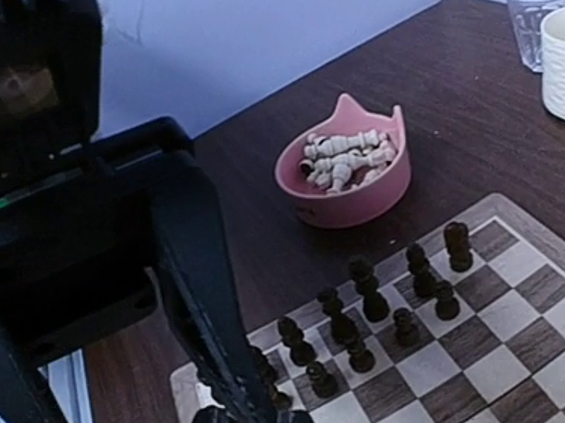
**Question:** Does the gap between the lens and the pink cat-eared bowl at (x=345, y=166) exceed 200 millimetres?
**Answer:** Yep.

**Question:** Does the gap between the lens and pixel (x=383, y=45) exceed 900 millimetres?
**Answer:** Nope.

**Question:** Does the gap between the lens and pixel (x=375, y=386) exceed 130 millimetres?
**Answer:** Yep.

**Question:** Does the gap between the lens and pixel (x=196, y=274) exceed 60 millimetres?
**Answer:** Yep.

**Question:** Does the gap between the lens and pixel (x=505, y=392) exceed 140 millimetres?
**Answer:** Yep.

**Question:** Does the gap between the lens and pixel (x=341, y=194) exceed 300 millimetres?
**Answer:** Yep.

